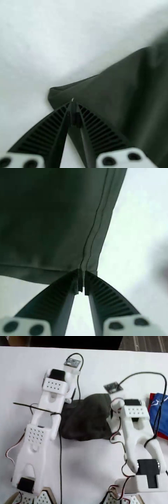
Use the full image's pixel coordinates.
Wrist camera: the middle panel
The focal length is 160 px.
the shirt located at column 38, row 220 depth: 14.5 cm
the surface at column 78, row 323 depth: 18.9 cm
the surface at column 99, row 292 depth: 10.2 cm
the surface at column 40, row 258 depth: 15.7 cm
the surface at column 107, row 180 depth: 12.8 cm
